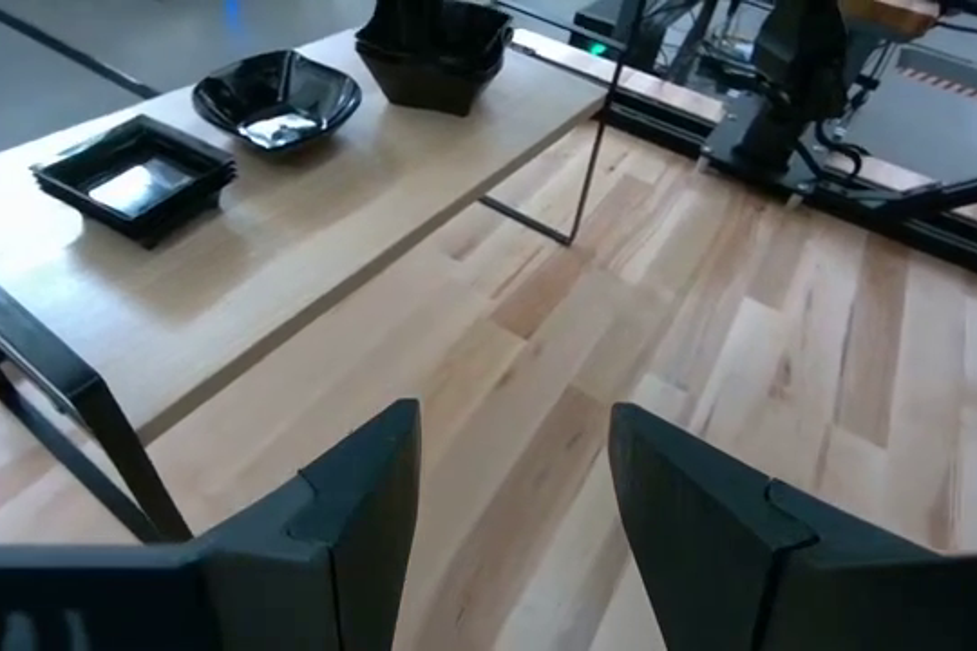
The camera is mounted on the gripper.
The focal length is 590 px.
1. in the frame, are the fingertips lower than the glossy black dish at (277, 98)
Yes.
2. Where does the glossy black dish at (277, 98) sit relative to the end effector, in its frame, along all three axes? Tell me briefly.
5.0 inches to the left, 2.6 inches up and 10.9 inches forward.
